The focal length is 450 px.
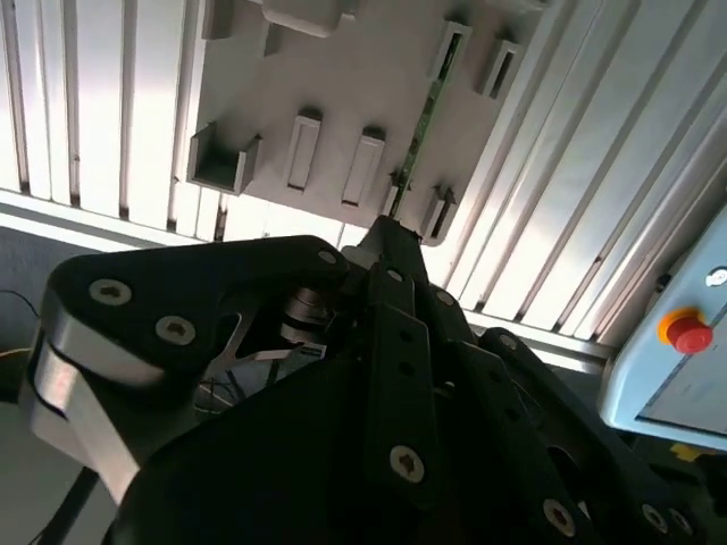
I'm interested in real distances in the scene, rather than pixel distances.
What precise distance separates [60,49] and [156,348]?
1.125ft

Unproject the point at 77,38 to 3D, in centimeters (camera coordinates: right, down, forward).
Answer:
(-19.6, -16.0, 30.7)

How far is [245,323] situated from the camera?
0.10 m

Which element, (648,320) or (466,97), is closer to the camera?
(466,97)

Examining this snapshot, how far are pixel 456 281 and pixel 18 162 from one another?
0.37 m

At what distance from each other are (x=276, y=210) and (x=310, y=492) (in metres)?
0.32

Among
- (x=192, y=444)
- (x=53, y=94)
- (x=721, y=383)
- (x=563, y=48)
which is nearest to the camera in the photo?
(x=192, y=444)

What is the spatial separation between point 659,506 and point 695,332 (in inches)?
12.99

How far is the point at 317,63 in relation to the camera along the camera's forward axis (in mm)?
304

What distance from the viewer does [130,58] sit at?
1.029 feet

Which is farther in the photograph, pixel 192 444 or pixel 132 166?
pixel 132 166

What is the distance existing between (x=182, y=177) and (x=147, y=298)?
306 millimetres

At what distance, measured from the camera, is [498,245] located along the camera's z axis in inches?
14.96

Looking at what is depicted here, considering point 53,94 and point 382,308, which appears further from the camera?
point 53,94

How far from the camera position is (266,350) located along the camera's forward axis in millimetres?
112

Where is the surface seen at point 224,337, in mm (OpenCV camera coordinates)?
(-30, 15, 98)

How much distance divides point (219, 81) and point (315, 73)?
67 millimetres

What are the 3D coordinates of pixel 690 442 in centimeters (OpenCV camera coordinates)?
(32.9, 17.4, 44.5)

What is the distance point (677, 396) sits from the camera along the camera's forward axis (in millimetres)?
413

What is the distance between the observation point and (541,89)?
12.44 inches

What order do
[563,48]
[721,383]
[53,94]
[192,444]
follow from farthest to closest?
1. [721,383]
2. [53,94]
3. [563,48]
4. [192,444]

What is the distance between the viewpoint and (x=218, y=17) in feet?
0.89

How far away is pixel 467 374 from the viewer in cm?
9.7
